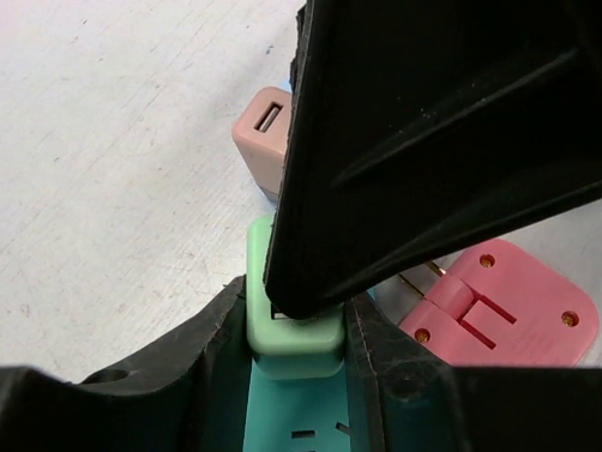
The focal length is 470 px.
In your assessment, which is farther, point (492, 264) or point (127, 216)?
point (127, 216)

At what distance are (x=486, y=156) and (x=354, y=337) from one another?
4.4cm

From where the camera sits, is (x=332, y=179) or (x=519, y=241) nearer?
(x=332, y=179)

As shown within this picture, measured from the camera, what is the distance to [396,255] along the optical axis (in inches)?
3.81

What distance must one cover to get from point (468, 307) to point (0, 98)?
32.0 cm

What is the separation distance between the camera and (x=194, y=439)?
0.07 meters

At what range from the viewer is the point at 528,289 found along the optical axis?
0.572 feet

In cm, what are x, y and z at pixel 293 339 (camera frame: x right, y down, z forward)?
(-0.2, 2.8, 11.6)

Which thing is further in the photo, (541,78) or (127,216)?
(127,216)

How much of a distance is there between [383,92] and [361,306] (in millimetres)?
55

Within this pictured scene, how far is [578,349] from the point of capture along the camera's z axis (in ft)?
0.53

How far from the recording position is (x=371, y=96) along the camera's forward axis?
83 millimetres

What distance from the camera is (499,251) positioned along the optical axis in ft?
0.60

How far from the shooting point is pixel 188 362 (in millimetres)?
82

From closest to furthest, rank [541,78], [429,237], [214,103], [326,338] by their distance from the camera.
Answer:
[541,78] → [429,237] → [326,338] → [214,103]

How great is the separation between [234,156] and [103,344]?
0.11 m

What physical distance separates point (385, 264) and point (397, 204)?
14 mm

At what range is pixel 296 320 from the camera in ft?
0.39

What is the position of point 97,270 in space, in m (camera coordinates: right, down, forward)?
(-0.103, 0.022, 0.240)

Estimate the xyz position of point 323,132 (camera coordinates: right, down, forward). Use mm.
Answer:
(4, -17, 87)

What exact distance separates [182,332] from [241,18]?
10.09 inches

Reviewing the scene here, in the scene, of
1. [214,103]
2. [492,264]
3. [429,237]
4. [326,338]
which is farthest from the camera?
[214,103]

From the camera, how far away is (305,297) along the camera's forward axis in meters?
0.10
